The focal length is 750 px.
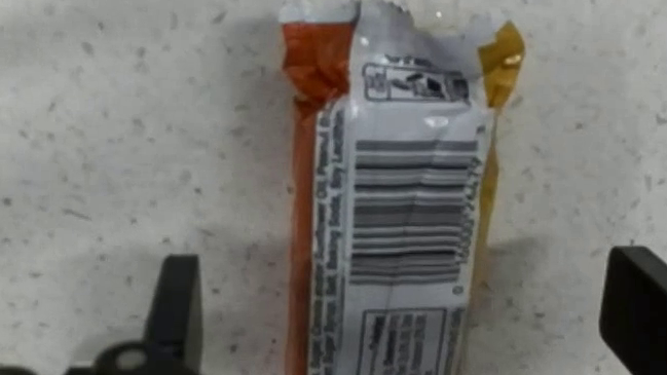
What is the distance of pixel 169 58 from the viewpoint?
0.532 ft

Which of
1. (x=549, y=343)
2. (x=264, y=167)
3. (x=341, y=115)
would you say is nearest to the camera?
(x=341, y=115)

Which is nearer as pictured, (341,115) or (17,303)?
(341,115)

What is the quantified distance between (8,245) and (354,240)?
3.45 inches

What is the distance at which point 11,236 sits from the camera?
17.7cm

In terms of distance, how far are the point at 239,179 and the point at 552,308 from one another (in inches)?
3.33

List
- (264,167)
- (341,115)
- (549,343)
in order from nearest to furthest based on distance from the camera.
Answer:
(341,115)
(264,167)
(549,343)

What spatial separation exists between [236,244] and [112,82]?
49 millimetres

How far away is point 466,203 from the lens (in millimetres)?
153

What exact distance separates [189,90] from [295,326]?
0.058 m

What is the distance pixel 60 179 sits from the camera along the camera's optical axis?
172 mm

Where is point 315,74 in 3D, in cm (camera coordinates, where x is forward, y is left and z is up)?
(14.8, 0.4, 2.2)

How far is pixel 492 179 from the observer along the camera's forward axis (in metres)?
0.161

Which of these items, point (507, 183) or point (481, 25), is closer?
point (481, 25)

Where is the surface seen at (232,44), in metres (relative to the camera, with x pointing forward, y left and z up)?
(0.162, 0.022, 0.031)

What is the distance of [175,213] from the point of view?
0.581 ft

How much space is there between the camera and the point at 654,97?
172 mm

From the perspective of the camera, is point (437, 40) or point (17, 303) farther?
point (17, 303)

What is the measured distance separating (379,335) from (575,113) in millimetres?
66

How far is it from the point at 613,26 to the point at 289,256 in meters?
0.088

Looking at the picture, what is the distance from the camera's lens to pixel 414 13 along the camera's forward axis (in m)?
0.162

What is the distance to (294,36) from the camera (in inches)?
5.70

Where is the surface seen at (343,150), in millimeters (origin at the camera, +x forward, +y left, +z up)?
(147, -2, 7)
